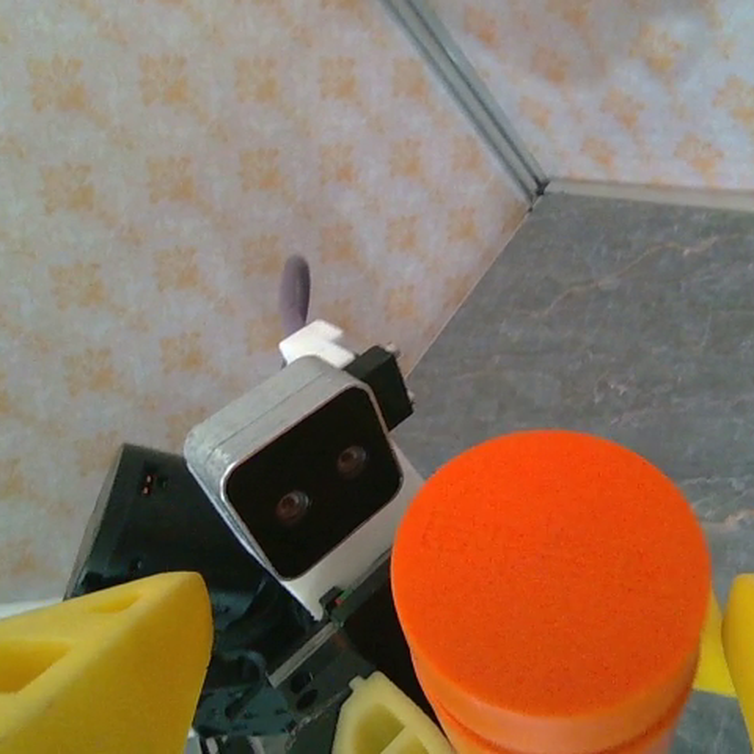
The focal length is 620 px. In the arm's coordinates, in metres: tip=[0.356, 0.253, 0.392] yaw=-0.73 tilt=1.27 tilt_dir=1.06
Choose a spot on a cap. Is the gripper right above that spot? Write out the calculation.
Cap: at (550, 569)
Going straight down, the gripper lands at: (469, 602)
Gap right in the picture ≈ 0.014 m
Gap up in the picture ≈ 0.003 m
Picture right, in the arm's axes = (cos(yaw), sin(yaw)) = (cos(-0.73), sin(-0.73)) = (0.745, -0.667)
Picture up, in the arm's axes = (-sin(yaw), cos(yaw)) = (0.667, 0.745)
Move = gap right × picture right + gap up × picture up = 0.014 × (0.745, -0.667) + 0.003 × (0.667, 0.745) = (0.012, -0.007) m
New position = tip + move = (0.356, 0.253) + (0.012, -0.007) = (0.368, 0.246) m
Distance to move = √(0.012² + (-0.007)²) = 0.014 m
Lined up (within 0.02 m)? 0.014 < 0.02, so yes
